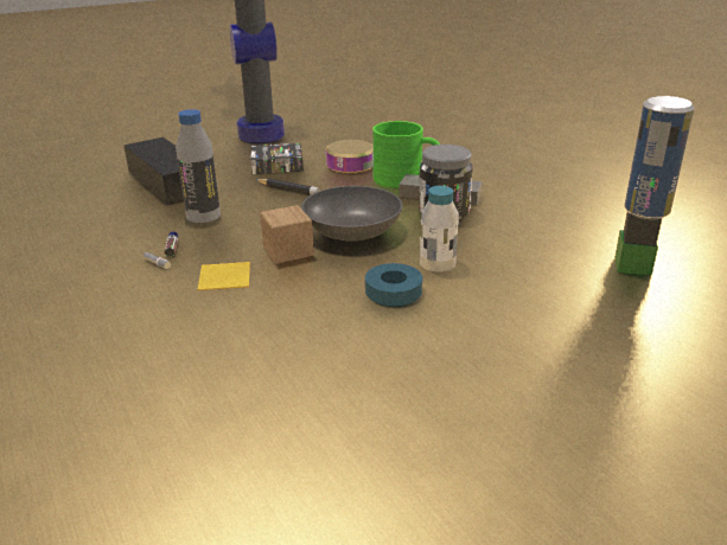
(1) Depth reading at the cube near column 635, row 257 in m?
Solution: About 0.845m.
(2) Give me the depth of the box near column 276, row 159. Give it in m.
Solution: Maybe 1.164m.
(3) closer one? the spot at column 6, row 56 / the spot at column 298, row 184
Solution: The spot at column 298, row 184, it seems.
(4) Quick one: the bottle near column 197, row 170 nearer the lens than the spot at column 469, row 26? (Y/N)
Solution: Y.
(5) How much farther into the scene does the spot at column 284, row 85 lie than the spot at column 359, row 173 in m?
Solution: 0.523m.
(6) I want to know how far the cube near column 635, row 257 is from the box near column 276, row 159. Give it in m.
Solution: It comes to 0.603m.
